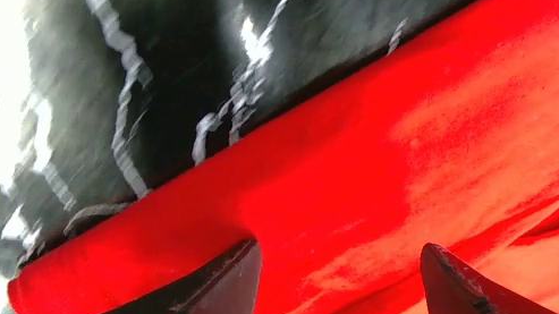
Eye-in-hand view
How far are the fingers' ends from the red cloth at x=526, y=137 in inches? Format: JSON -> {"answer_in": 3.2}
